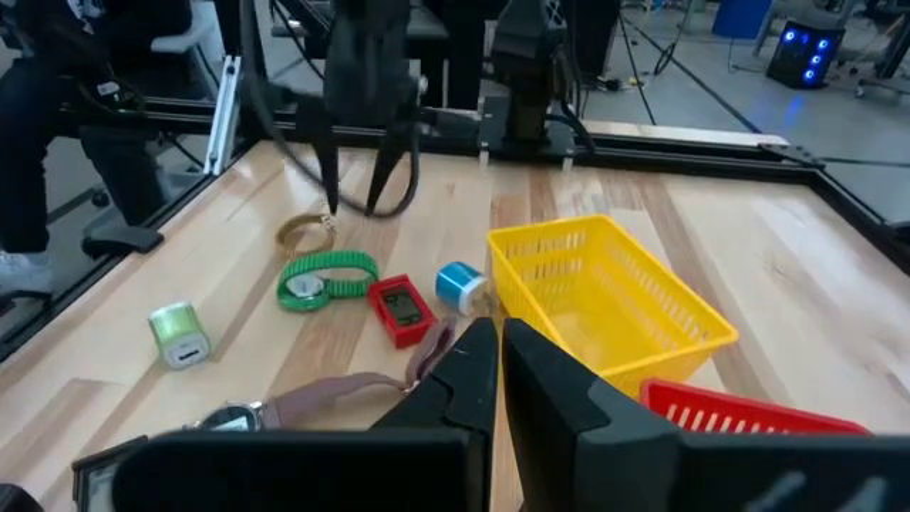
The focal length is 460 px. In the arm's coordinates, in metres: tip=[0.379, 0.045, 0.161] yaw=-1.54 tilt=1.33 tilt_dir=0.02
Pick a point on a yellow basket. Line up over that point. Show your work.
Yellow basket: at (586, 285)
Where the gripper would land: below the image
Offset right in the image ≈ 0.106 m
Offset up in the image ≈ 0.229 m
Image right, in the arm's axes = (cos(yaw), sin(yaw)) = (cos(-1.54), sin(-1.54)) = (0.031, -1.000)
Image up, in the arm's axes = (-sin(yaw), cos(yaw)) = (1.000, 0.031)
Move = offset right × image right + offset up × image up = 0.106 × (0.031, -1.000) + 0.229 × (1.000, 0.031) = (0.232, -0.099) m
Target = tip + move = (0.379, 0.045) + (0.232, -0.099) = (0.611, -0.054) m
Length of the move = √(0.232² + (-0.099)²) = 0.252 m
Lined up before moving (within 0.02 m)? 0.252 ≥ 0.02, so no
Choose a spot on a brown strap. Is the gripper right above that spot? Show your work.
Brown strap: at (289, 236)
Where the gripper would land: below the image
Offset right in the image ≈ -0.166 m
Offset up in the image ≈ 0.299 m
Image right, in the arm's axes = (cos(yaw), sin(yaw)) = (cos(-1.54), sin(-1.54)) = (0.031, -1.000)
Image up, in the arm's axes = (-sin(yaw), cos(yaw)) = (1.000, 0.031)
Move = offset right × image right + offset up × image up = -0.166 × (0.031, -1.000) + 0.299 × (1.000, 0.031) = (0.294, 0.175) m
Target = tip + move = (0.379, 0.045) + (0.294, 0.175) = (0.673, 0.220) m
Length of the move = √(0.294² + 0.175²) = 0.342 m
Lined up (within 0.02 m)? 0.342 ≥ 0.02, so no
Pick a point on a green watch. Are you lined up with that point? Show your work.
Green watch: at (307, 290)
Where the gripper would land: below the image
Offset right in the image ≈ -0.123 m
Offset up in the image ≈ 0.208 m
Image right, in the arm's axes = (cos(yaw), sin(yaw)) = (cos(-1.54), sin(-1.54)) = (0.031, -1.000)
Image up, in the arm's axes = (-sin(yaw), cos(yaw)) = (1.000, 0.031)
Move = offset right × image right + offset up × image up = -0.123 × (0.031, -1.000) + 0.208 × (1.000, 0.031) = (0.204, 0.129) m
Target = tip + move = (0.379, 0.045) + (0.204, 0.129) = (0.583, 0.174) m
Length of the move = √(0.204² + 0.129²) = 0.241 m
Lined up (within 0.02 m)? 0.241 ≥ 0.02, so no
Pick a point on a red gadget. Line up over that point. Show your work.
Red gadget: at (395, 300)
Where the gripper would land: below the image
Offset right in the image ≈ -0.052 m
Offset up in the image ≈ 0.200 m
Image right, in the arm's axes = (cos(yaw), sin(yaw)) = (cos(-1.54), sin(-1.54)) = (0.031, -1.000)
Image up, in the arm's axes = (-sin(yaw), cos(yaw)) = (1.000, 0.031)
Move = offset right × image right + offset up × image up = -0.052 × (0.031, -1.000) + 0.200 × (1.000, 0.031) = (0.198, 0.058) m
Target = tip + move = (0.379, 0.045) + (0.198, 0.058) = (0.577, 0.103) m
Length of the move = √(0.198² + 0.058²) = 0.206 m
Lined up before moving (within 0.02 m)? 0.206 ≥ 0.02, so no
